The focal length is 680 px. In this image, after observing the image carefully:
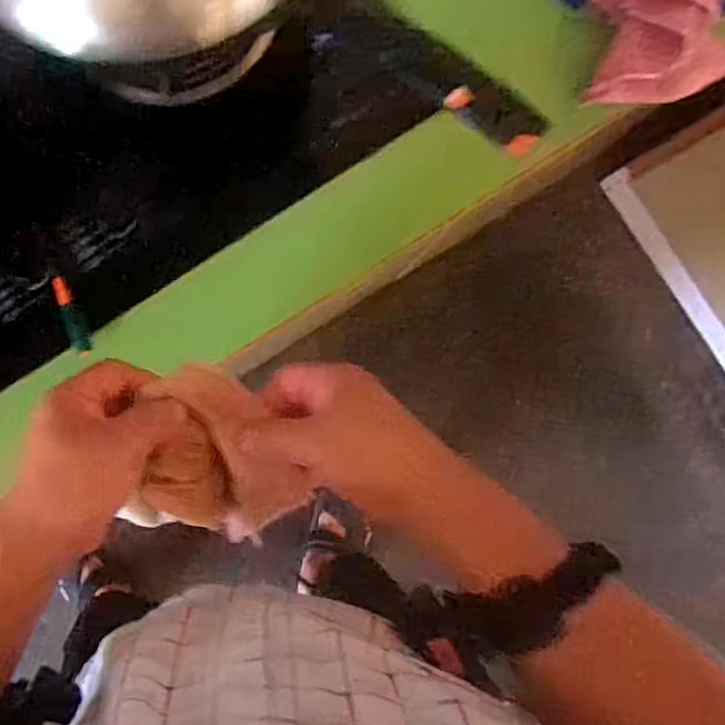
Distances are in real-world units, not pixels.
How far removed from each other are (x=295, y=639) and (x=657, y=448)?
133.8 cm

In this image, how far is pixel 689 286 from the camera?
4.901ft

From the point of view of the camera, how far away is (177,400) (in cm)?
40.8

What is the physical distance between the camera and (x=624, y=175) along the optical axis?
148.8cm

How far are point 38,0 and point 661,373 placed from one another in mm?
1344

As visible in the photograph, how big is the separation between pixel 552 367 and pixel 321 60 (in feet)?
3.48

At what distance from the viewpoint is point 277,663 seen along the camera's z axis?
32.8 centimetres

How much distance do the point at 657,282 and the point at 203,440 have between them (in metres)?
1.29

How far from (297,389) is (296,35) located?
0.39m

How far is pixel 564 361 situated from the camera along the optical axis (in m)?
1.59

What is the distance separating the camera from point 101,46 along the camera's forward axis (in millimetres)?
539

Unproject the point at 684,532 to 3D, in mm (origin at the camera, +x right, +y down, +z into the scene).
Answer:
(611, 354, 1520)

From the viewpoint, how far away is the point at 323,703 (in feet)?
1.01

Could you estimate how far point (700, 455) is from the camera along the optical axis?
1541 mm

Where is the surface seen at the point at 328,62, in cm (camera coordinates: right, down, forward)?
(-4.5, -28.0, 68.1)

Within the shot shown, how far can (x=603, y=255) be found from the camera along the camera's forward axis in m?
1.55

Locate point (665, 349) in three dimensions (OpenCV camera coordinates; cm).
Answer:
(56.4, -1.3, 153.1)
